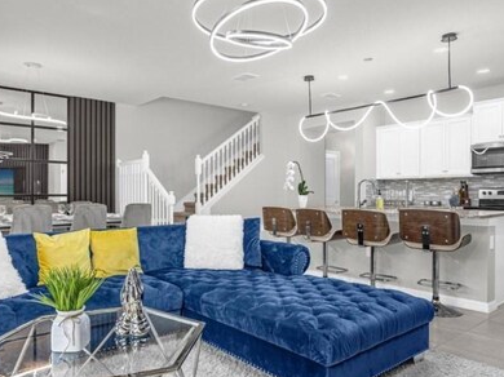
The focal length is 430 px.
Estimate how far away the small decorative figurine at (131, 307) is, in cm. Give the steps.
Edges: (128, 269), (140, 344)
True size ≈ 37.1 cm
Size in pixels = √((140 - 128)² + (344 - 269)²) = 76 px
Depth = focal length · true size / size in pixels = 430 · 37.1 / 76 = 209.9 cm
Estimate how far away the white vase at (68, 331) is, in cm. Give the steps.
Edges: (71, 311), (70, 353)
True size ≈ 17.9 cm
Size in pixels = √((71 - 70)² + (353 - 311)²) = 42 px
Depth = focal length · true size / size in pixels = 430 · 17.9 / 42 = 183.3 cm
